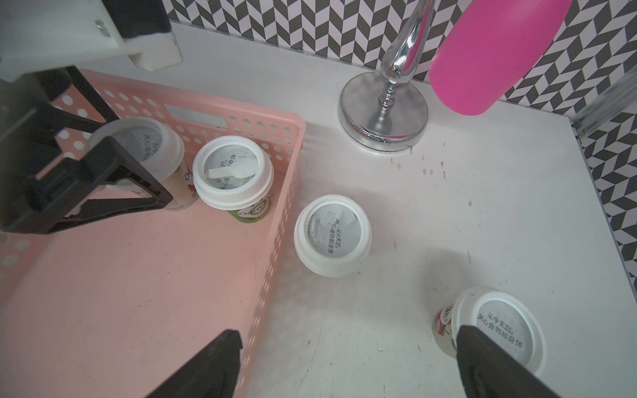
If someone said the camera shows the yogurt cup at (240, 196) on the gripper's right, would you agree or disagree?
disagree
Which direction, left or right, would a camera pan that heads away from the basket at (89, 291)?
right
